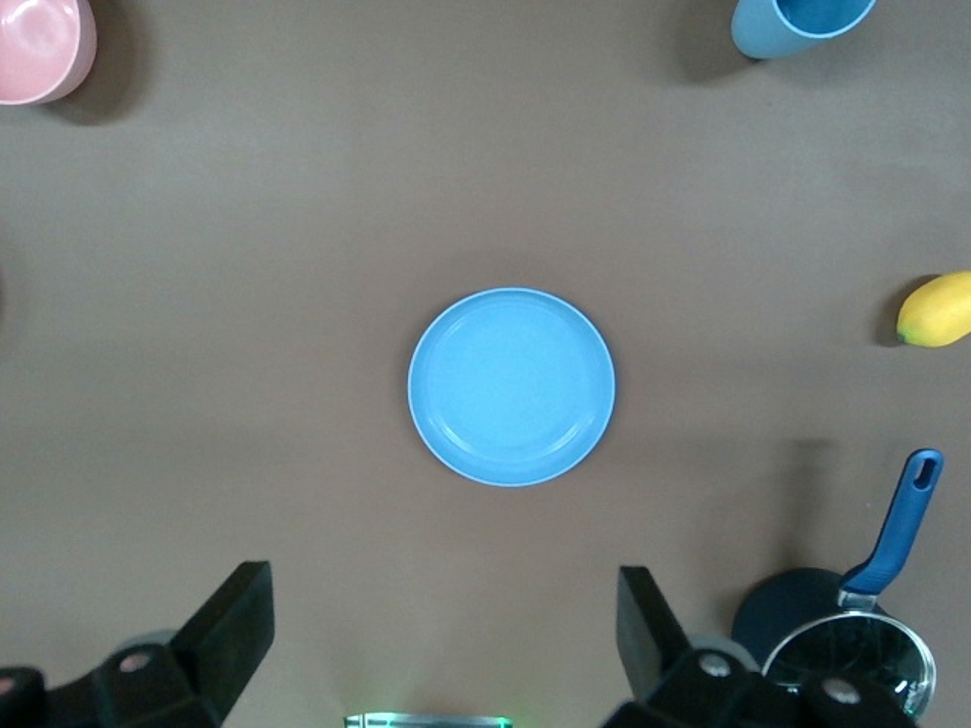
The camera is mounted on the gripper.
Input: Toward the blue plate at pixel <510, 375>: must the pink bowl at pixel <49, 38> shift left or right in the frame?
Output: right
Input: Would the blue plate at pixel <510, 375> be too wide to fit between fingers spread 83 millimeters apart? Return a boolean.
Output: true
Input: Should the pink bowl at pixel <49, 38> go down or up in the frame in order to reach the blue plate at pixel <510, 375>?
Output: down
